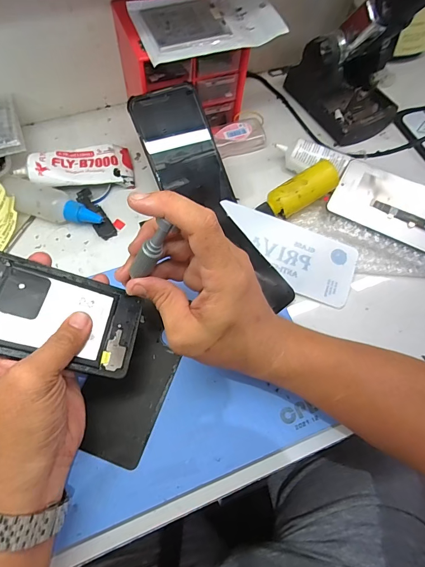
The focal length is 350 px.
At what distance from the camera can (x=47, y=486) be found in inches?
9.13

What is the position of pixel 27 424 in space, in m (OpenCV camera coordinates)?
(-0.113, 0.086, 0.210)

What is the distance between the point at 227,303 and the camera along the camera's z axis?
0.229m

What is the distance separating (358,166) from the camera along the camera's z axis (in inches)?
16.09

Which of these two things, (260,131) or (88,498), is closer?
(88,498)

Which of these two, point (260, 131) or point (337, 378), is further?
point (260, 131)

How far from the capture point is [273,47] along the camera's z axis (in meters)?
0.509

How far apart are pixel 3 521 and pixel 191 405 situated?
0.153m

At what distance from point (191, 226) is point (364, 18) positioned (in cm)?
36.2

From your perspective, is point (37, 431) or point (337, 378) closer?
point (37, 431)

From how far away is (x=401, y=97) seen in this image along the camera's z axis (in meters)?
0.586

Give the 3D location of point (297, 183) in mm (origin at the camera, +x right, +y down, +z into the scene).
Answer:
(95, -112, 385)

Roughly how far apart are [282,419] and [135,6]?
440mm

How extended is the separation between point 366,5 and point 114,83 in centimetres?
30.8

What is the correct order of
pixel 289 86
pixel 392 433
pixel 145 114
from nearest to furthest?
pixel 392 433
pixel 145 114
pixel 289 86

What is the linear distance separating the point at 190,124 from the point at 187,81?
46mm

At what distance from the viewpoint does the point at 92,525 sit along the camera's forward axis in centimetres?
27.2

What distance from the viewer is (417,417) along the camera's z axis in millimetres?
261

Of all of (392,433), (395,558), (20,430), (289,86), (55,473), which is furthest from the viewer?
(289,86)

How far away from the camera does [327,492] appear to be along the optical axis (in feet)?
1.580

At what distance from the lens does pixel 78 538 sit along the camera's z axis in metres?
0.268

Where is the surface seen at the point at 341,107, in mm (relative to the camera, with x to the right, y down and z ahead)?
(178, -242, 475)

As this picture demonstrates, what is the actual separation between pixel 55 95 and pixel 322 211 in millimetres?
368
